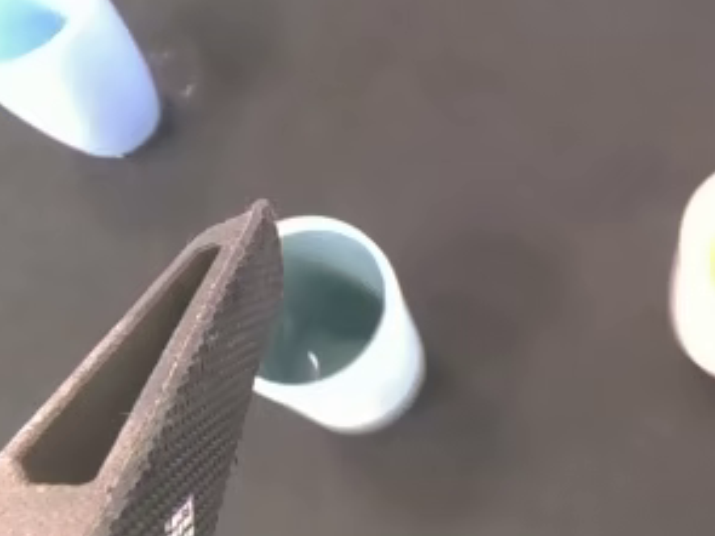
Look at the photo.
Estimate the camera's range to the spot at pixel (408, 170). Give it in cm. 44.1 centimeters
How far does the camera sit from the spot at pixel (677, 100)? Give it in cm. 42.4 centimeters
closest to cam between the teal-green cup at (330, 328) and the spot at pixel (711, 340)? the spot at pixel (711, 340)
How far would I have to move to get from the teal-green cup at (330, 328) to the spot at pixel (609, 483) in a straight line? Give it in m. 0.159 meters
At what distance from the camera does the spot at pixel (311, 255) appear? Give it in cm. 34.9 centimeters
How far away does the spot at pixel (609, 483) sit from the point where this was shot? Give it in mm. 361 millimeters
